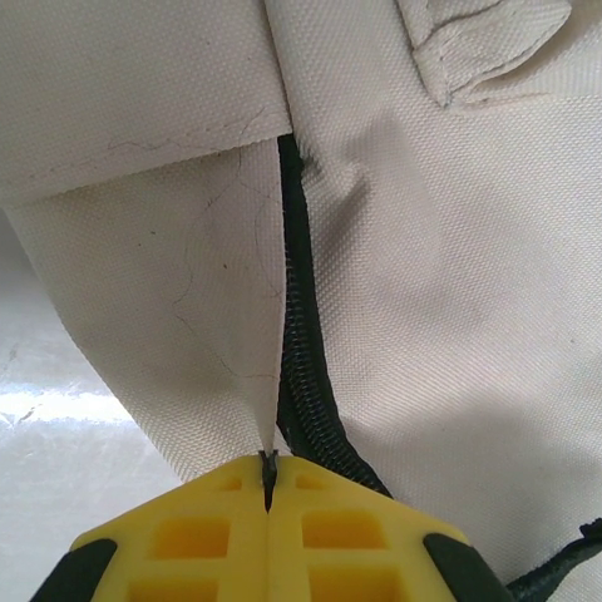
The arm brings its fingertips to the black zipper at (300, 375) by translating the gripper 0.006m right, 0.015m up and 0.014m forward.
